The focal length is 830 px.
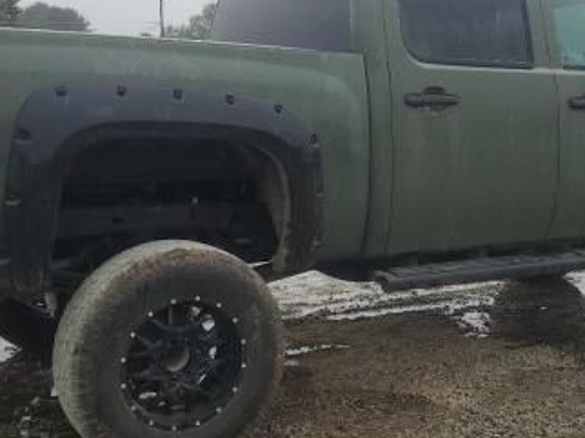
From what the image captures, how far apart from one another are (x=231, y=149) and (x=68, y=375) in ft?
3.46

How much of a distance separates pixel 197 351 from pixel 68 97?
3.16 feet

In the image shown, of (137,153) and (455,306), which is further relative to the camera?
(455,306)

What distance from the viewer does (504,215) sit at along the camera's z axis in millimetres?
3673

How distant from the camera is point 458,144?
3.47 m

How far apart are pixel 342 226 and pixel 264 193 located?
0.34 meters

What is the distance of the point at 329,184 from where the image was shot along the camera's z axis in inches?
126

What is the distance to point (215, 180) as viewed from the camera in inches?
133

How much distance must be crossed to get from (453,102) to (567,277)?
10.4 feet

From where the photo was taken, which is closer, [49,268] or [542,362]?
[49,268]

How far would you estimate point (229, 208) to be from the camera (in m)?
3.40

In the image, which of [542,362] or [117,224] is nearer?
[117,224]

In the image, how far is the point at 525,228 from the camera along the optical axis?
12.4ft

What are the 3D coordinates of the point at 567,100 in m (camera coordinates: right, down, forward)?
(1.27, -0.54, 3.75)

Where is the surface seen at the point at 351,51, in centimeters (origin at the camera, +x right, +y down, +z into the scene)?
(24, -68, 334)

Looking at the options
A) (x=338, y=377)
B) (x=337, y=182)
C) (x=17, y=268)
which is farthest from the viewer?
(x=338, y=377)

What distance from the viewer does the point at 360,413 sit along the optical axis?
3.47 meters

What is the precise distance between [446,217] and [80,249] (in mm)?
1504

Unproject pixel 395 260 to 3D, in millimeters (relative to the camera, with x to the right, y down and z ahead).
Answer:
(451, 182, 3637)

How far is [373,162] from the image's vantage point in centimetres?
330

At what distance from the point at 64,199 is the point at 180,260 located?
2.10 feet

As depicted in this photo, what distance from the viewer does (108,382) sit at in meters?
2.70

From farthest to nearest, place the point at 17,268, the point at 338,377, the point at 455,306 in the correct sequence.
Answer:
the point at 455,306 > the point at 338,377 > the point at 17,268
